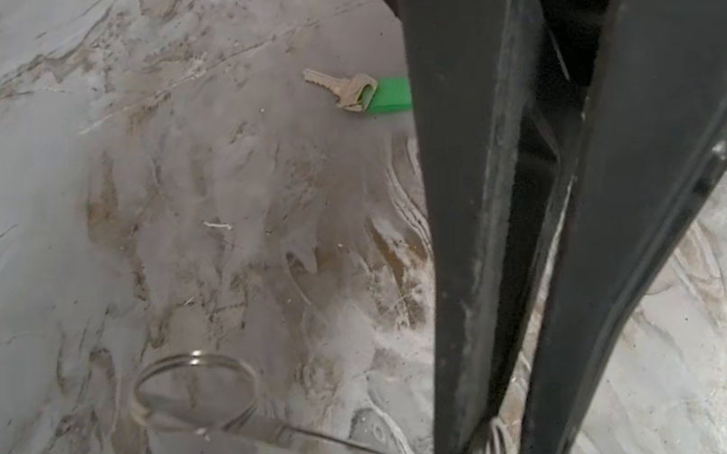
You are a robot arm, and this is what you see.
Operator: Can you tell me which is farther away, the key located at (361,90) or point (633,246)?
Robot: The key located at (361,90)
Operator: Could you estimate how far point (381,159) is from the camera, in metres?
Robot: 0.380 metres
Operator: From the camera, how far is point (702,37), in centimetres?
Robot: 7.6 centimetres
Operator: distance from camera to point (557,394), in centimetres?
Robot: 9.5 centimetres
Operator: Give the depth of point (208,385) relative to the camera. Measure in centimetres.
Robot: 36.7 centimetres
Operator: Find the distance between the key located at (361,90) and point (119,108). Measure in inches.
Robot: 6.3 inches
